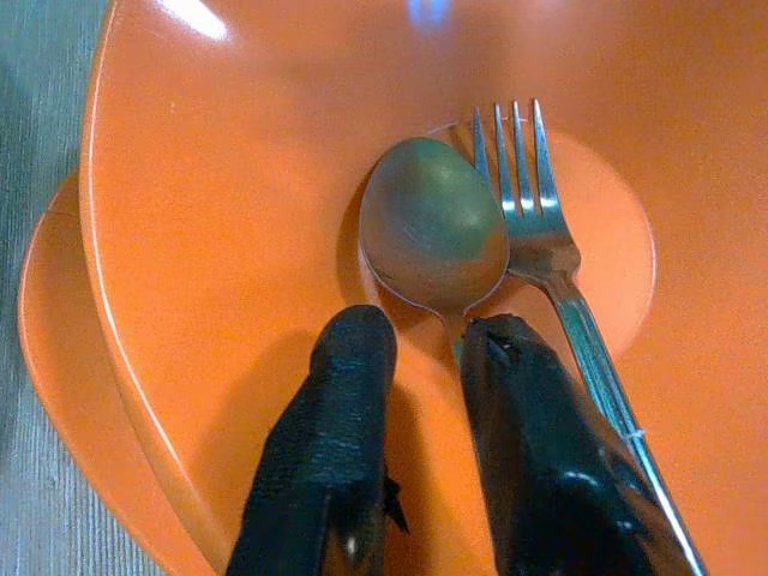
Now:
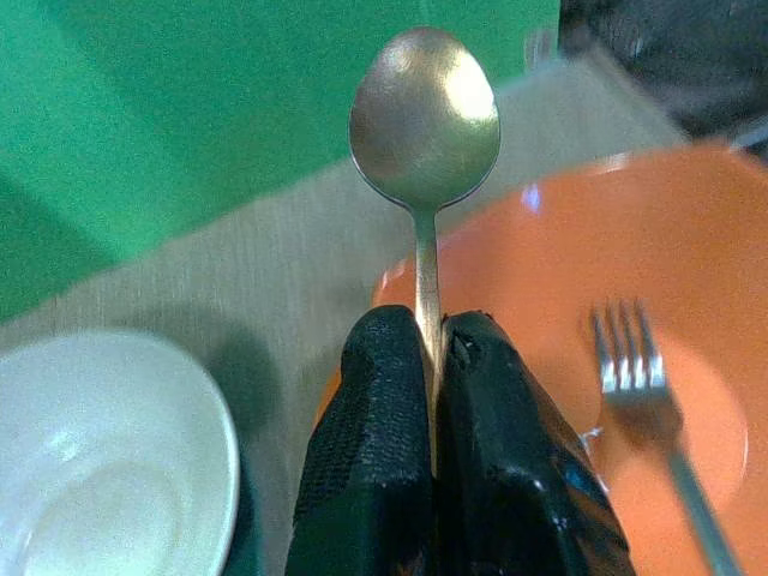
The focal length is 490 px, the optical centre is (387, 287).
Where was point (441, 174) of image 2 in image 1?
moved
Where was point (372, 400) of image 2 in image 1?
on the gripper
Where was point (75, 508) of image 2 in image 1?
out of view
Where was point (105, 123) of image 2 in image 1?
out of view
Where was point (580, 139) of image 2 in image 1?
out of view
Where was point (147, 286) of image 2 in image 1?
out of view
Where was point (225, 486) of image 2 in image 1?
out of view
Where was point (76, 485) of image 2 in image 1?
out of view
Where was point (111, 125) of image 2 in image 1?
out of view
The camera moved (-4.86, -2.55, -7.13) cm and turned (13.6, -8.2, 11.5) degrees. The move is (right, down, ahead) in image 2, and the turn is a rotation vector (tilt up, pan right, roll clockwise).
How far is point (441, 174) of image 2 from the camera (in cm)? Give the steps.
In image 1: it moved, so can't triangulate
Depth ≈ 12.3 cm
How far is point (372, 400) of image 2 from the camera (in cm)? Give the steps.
In image 1: it moves with the camera, so can't triangulate
Depth ≈ 6.5 cm
